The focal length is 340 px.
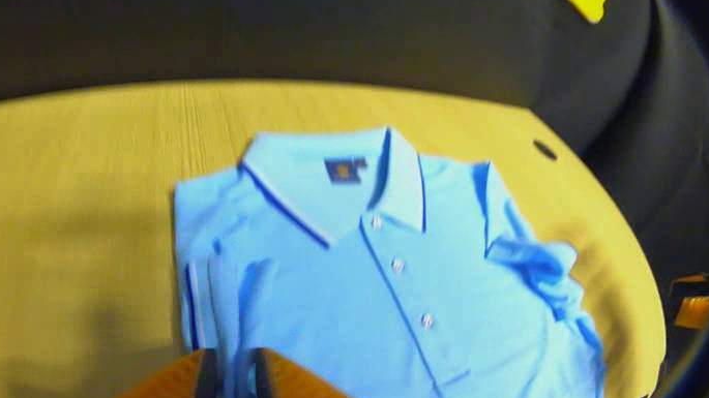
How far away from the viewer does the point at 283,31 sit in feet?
0.96

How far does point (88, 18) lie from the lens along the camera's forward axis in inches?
6.93

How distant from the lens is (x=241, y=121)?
30.7cm

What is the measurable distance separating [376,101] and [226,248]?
303 millimetres

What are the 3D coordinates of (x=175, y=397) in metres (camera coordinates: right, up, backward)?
(-0.052, -0.075, -0.080)

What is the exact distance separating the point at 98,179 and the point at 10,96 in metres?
0.20

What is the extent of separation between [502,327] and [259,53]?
1.192 ft

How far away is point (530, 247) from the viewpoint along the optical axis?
26.3 cm

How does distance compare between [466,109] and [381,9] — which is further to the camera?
[466,109]

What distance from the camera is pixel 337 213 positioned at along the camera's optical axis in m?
0.25

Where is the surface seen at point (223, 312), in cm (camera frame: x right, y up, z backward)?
(-6.6, -6.9, -15.8)

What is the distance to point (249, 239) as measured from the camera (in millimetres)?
210

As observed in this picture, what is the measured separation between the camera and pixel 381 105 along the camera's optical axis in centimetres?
41.2

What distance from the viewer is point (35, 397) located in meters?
0.08

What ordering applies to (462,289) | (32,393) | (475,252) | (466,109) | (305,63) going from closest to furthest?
(32,393) < (462,289) < (475,252) < (305,63) < (466,109)

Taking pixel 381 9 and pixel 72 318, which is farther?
pixel 381 9

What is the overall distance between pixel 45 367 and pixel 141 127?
9.80 inches

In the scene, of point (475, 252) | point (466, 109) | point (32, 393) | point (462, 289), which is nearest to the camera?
point (32, 393)

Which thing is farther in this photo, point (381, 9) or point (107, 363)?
point (381, 9)

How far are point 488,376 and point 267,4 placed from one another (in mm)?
381

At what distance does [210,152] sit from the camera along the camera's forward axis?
0.26 meters

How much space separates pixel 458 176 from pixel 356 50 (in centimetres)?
19.4

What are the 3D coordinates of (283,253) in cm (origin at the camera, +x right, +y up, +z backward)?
(-4.5, -4.0, -21.1)
